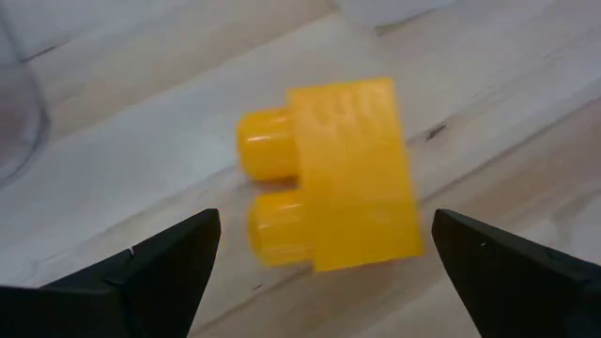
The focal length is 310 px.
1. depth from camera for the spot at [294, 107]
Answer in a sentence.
Relative to the camera, the spot at [294, 107] sits at a depth of 4.3 inches.
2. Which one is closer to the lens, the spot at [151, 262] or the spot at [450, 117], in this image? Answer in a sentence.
In this photo, of the spot at [151, 262] and the spot at [450, 117], the one closer to the camera is the spot at [151, 262].
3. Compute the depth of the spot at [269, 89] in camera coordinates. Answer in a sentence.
The range from the camera to the spot at [269, 89] is 5.5 inches.
